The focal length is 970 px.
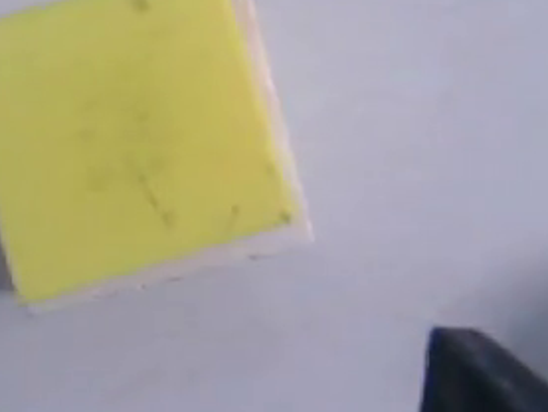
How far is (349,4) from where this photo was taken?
34.1cm

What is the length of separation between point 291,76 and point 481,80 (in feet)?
0.215

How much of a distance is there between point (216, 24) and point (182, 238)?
0.045 metres

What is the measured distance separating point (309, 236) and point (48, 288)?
0.152 m

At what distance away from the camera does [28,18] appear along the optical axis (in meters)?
0.196

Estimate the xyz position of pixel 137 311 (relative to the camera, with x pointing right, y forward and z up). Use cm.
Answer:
(-4.7, 33.6, -3.6)

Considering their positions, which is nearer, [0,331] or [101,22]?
[101,22]

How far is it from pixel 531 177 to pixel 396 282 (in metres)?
0.059

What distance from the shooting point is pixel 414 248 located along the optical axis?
346 millimetres

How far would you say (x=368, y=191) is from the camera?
34.3 cm

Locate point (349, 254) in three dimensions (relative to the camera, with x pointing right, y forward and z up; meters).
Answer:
(0.026, 0.343, -0.016)

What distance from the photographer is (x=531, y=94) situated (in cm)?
34.9

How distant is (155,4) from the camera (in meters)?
0.198

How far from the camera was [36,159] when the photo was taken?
0.646 ft

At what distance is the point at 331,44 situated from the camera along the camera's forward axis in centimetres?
34.0

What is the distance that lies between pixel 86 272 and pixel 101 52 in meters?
0.046

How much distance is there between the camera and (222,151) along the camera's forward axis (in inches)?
7.89

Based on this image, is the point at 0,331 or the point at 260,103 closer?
the point at 260,103

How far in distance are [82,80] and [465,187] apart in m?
0.184

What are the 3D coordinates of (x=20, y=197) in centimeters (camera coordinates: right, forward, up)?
(-5.2, 19.7, 0.2)
